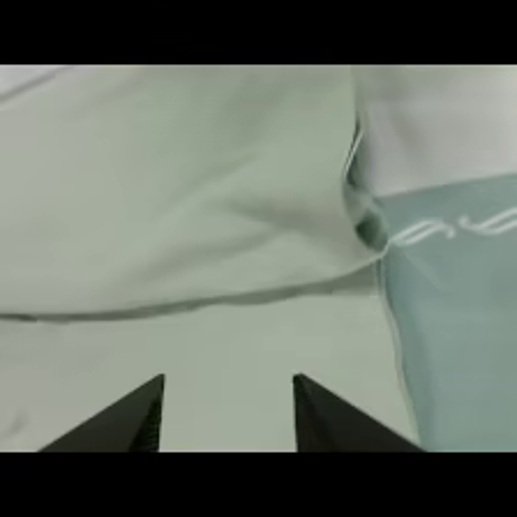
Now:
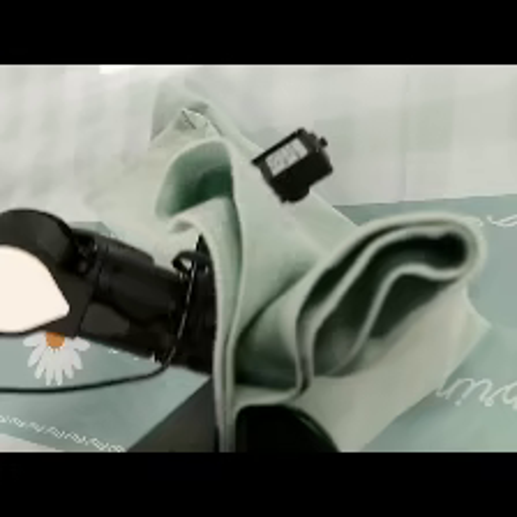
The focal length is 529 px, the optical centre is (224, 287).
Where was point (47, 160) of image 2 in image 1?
out of view
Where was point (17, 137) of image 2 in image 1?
out of view
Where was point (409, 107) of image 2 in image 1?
[130, 127]
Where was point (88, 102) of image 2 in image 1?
out of view
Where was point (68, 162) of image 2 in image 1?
out of view
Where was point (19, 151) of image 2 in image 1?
out of view
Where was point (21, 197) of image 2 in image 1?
out of view
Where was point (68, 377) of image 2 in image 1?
out of view
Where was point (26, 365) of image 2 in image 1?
out of view
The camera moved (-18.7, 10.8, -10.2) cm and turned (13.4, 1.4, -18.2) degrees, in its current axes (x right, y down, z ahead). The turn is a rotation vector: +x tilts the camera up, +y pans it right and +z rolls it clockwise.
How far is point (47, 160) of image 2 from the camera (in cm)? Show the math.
Match in image 1: out of view, so can't triangulate
Estimated depth ≈ 66.8 cm
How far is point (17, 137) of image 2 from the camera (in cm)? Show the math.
Match in image 1: out of view, so can't triangulate
Estimated depth ≈ 70.4 cm
